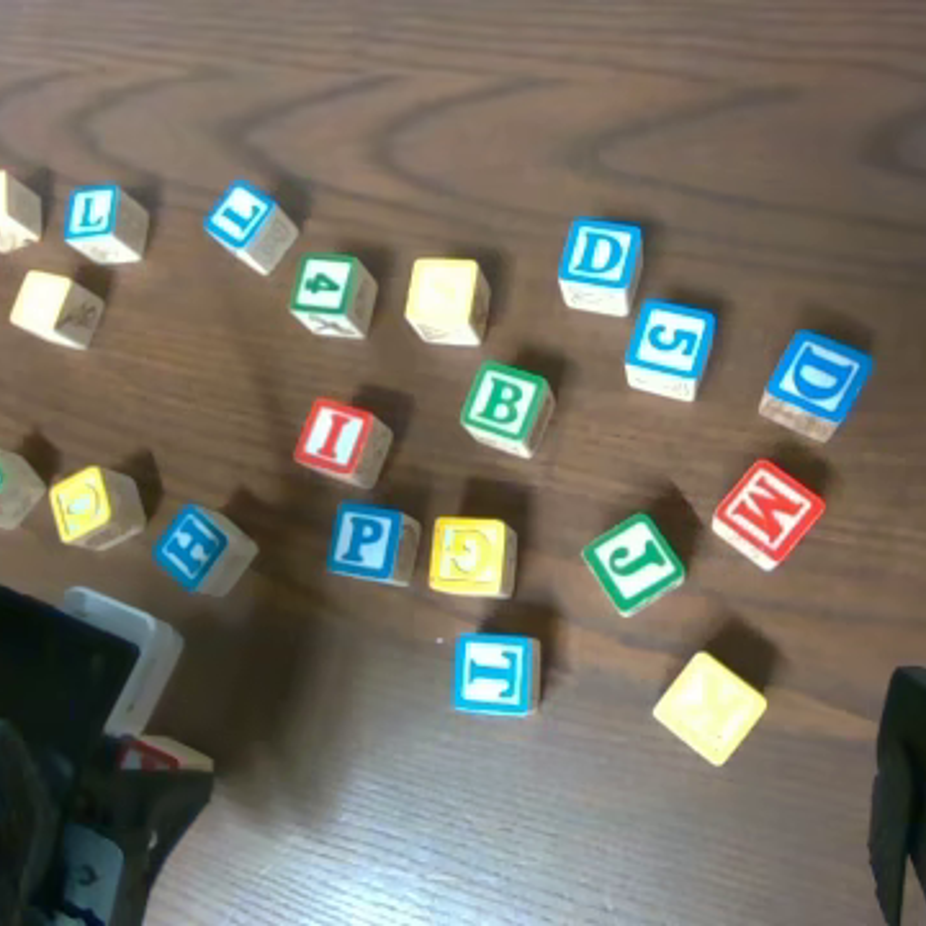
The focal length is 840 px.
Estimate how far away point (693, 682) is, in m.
0.309
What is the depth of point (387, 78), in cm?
45.0
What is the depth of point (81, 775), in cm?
27.6
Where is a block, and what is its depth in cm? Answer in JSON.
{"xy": [814, 387], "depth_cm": 32.1}
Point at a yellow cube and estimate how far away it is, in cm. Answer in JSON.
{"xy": [711, 708], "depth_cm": 30.6}
